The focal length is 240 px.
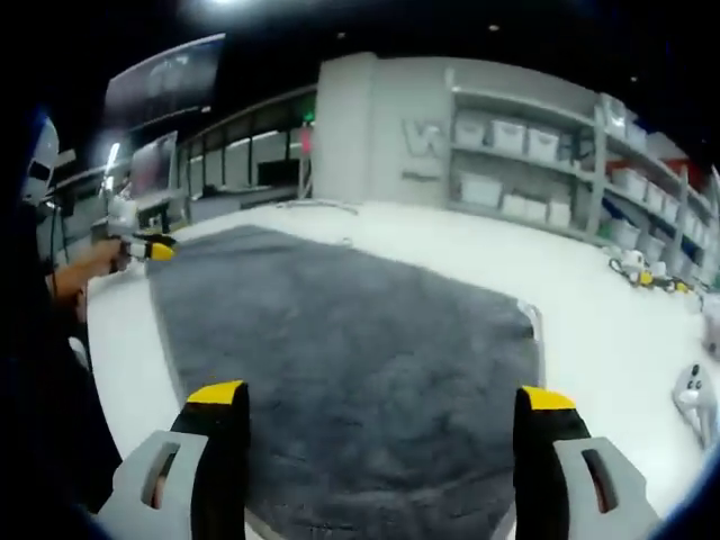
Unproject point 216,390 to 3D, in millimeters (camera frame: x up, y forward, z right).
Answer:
(-50, 82, -71)

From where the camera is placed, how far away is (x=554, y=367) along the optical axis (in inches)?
6.46

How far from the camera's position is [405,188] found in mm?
2686

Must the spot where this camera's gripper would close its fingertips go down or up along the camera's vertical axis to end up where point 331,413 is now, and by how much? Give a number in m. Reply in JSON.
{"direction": "down", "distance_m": 0.028}

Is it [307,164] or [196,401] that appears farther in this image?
[307,164]

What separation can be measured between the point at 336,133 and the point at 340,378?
303.3 cm

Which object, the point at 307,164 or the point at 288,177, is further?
the point at 288,177

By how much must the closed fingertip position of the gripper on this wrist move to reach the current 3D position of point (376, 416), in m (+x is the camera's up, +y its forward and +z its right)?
(-0.029, 0.004, -0.010)

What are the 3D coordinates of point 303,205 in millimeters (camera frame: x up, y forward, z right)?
(343, 1020, -325)

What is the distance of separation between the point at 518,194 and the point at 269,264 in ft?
8.978

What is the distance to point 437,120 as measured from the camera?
87.93 inches

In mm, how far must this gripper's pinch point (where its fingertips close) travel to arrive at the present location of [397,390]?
30

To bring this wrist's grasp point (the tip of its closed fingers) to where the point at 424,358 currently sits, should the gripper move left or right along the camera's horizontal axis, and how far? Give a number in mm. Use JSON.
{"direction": "right", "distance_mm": 28}

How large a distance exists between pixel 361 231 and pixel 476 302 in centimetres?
37.8

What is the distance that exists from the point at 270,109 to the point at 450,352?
4.950 metres

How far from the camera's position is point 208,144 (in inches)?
157.30

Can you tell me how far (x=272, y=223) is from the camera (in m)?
0.656

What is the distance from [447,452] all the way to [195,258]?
0.485m

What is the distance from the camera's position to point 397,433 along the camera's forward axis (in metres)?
0.120

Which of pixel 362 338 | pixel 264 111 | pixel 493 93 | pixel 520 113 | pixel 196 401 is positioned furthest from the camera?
pixel 264 111

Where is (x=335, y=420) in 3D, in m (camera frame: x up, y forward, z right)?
(-0.085, 0.127, -0.024)

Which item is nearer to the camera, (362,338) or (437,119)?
(362,338)

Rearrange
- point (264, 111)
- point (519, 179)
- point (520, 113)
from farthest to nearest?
point (264, 111) → point (519, 179) → point (520, 113)

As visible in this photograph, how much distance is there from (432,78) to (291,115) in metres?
2.525

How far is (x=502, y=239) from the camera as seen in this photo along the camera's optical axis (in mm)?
615

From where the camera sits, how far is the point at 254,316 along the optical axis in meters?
0.219

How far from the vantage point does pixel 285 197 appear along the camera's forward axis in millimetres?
2655
